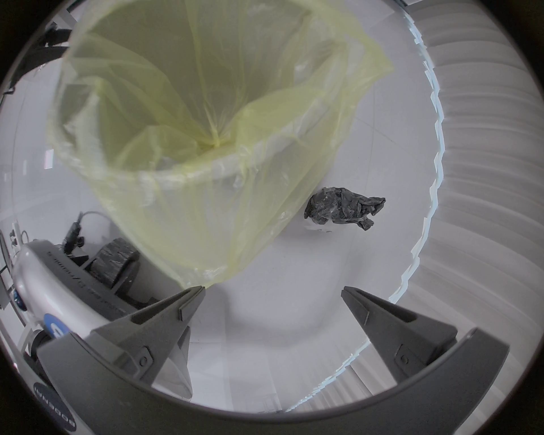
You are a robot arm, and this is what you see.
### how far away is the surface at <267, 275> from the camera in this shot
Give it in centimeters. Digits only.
39.0

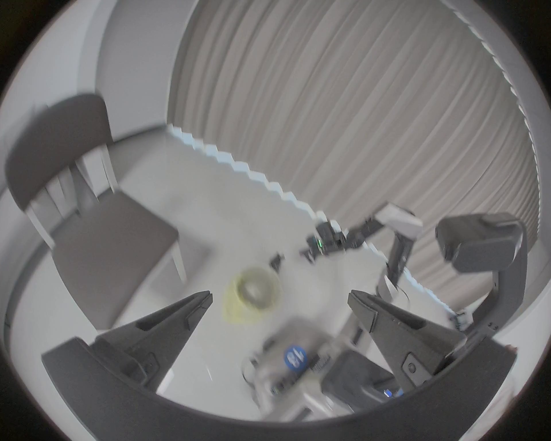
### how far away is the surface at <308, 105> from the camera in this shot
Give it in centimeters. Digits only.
103.3

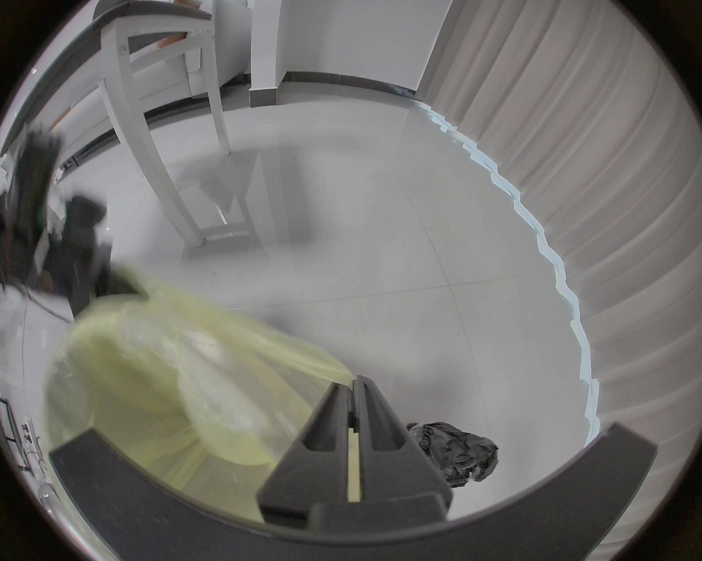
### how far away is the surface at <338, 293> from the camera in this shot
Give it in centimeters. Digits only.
34.4

